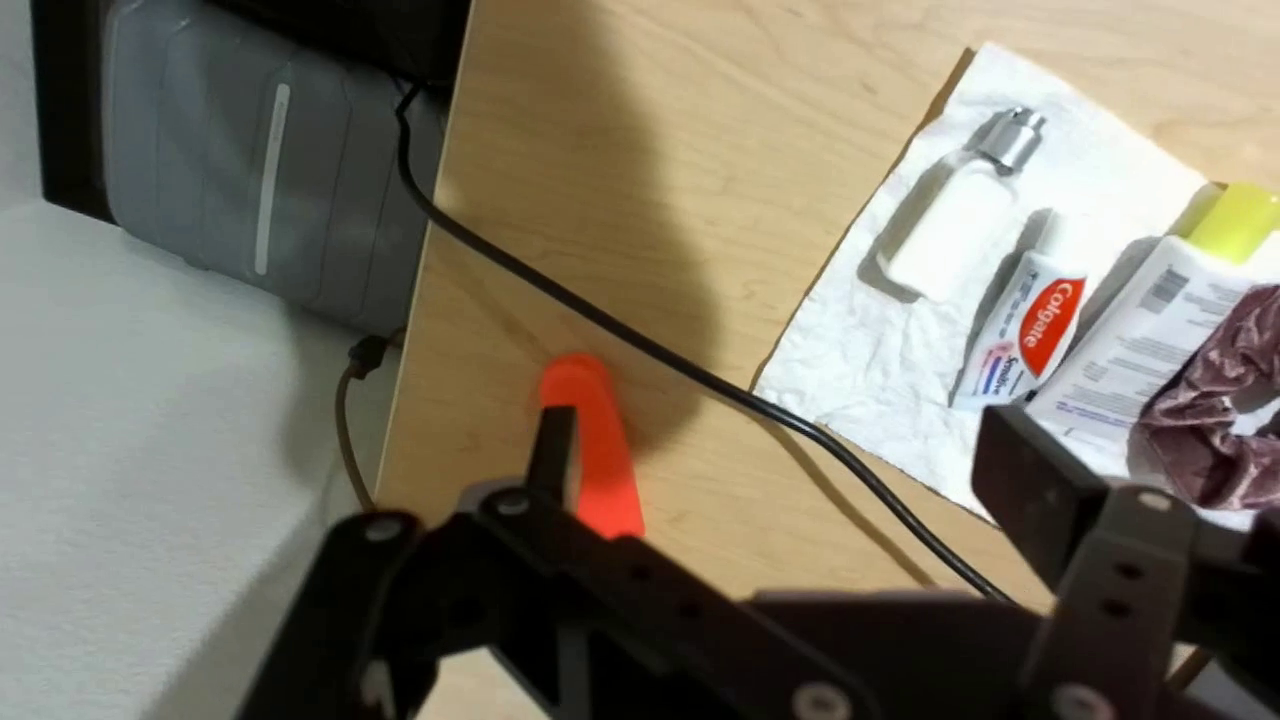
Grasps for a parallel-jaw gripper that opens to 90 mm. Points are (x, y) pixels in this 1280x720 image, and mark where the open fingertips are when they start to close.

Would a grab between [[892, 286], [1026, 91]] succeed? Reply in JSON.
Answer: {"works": true}

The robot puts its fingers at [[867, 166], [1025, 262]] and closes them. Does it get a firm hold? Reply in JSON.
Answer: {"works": false, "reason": "blocked"}

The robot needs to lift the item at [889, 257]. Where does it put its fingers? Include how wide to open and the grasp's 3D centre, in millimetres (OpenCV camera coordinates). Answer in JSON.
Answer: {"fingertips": [[898, 166], [1020, 229]], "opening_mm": 59, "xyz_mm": [130, -68, 302]}

